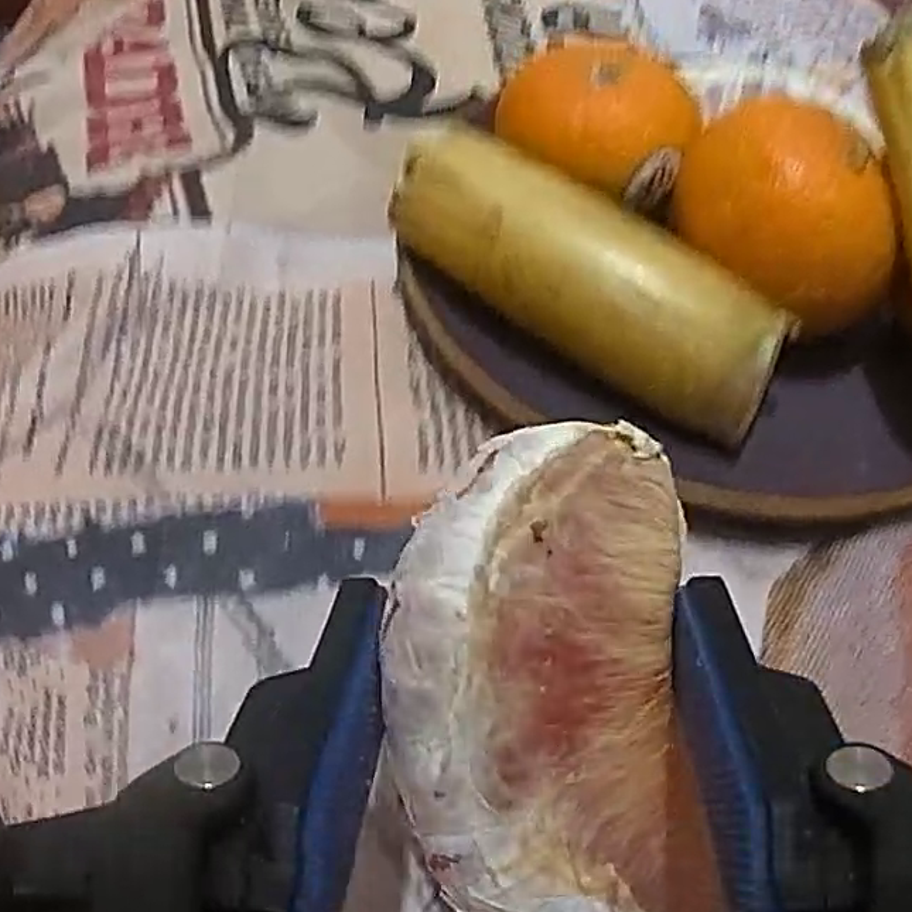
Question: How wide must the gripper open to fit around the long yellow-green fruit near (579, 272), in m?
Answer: ~0.038 m

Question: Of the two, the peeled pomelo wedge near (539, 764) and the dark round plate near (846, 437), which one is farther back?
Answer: The dark round plate

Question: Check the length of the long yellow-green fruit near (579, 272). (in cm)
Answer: ~10.4 cm

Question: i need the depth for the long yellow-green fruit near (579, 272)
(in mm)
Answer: ~201 mm

